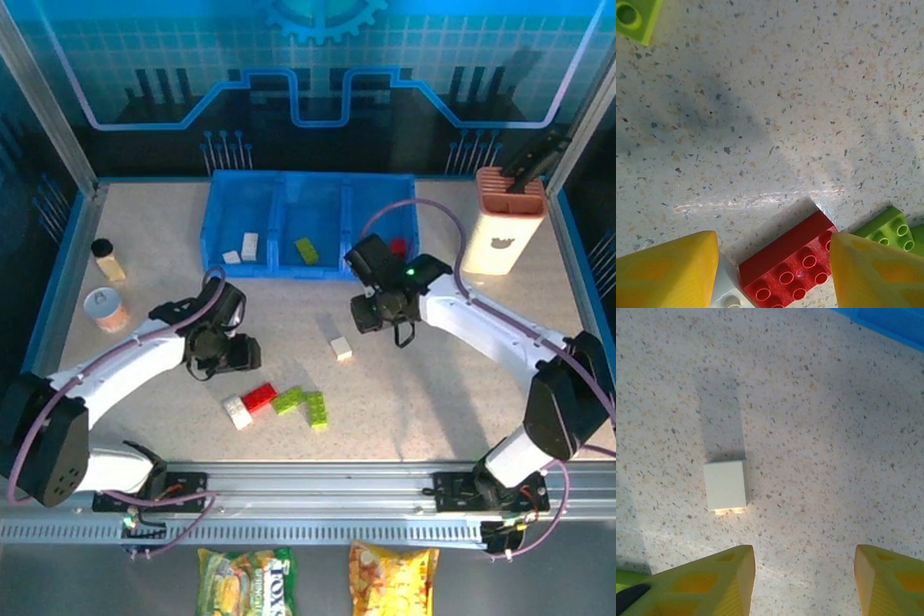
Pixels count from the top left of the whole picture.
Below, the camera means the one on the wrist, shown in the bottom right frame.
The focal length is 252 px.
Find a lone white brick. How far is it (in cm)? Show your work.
Position in the image: (726, 486)
Edge pixels: (724, 462), (727, 509)
Size in the image = sqrt((727 - 724)**2 + (509 - 462)**2) = 47 px
Actual size ~ 3.8 cm
Depth = focal length * actual size / size in the image = 252 * 3.8 / 47 = 20.4 cm
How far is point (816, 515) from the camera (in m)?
0.220
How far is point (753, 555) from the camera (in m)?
0.090
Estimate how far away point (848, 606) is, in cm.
22.7
